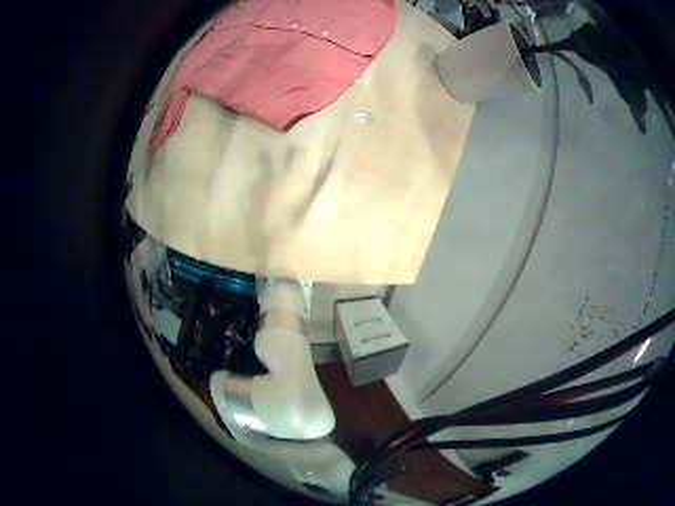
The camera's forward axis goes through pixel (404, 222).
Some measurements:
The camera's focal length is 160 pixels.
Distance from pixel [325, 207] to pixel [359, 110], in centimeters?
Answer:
19.4 cm
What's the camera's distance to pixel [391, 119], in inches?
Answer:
11.2 in
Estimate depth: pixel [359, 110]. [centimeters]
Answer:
25.1 cm
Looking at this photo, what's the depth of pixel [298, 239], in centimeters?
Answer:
26.5 cm
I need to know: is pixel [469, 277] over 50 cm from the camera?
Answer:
yes
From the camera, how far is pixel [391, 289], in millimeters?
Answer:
1311 mm
